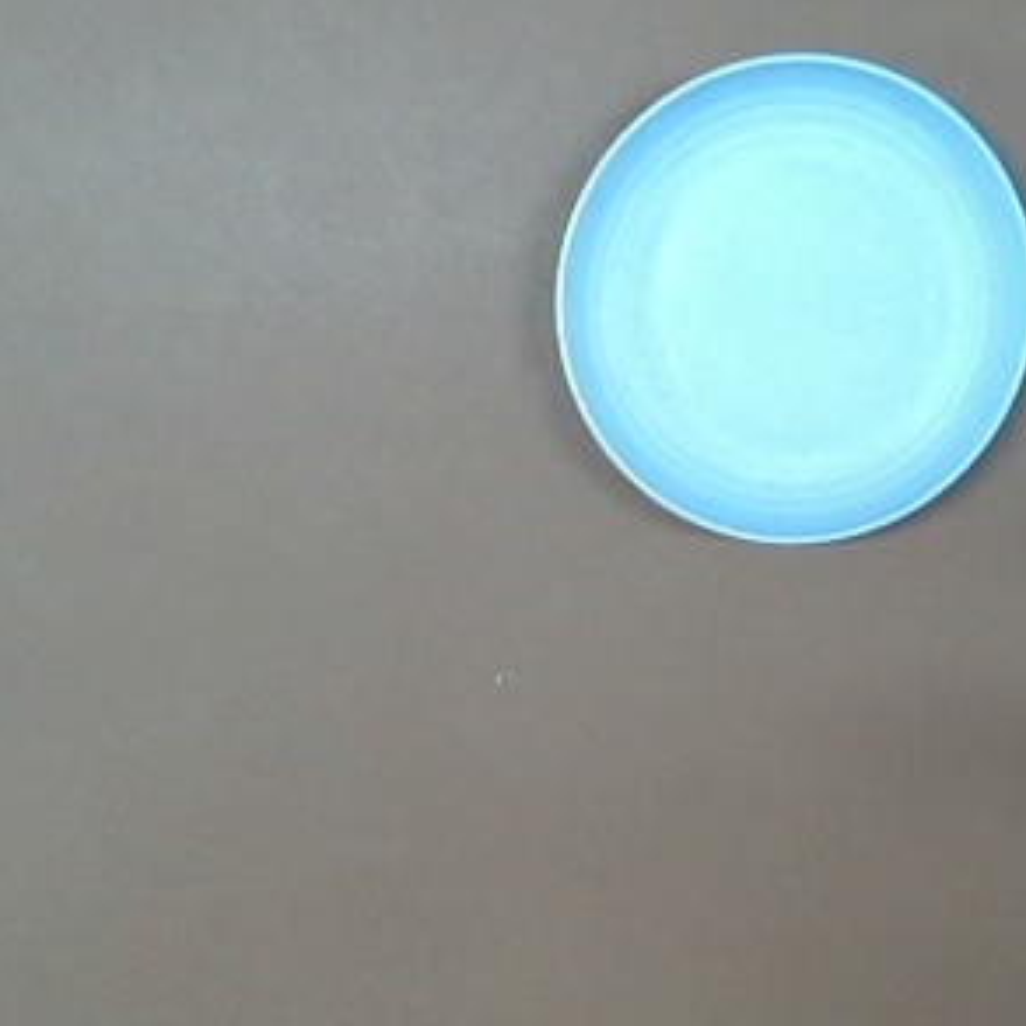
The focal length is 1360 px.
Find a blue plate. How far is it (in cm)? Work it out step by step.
Position in the image: (796, 257)
Endpoints: (798, 57), (798, 541)
Apparent size = 541 − 57 = 484 px
Physical size ≈ 19.7 cm
Distance from the camera = focal length × physical size ÷ apparent size = 1360 × 19.7 ÷ 484 = 55.4 cm
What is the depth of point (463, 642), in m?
0.627
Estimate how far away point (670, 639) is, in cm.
62.0
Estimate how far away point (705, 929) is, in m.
0.649
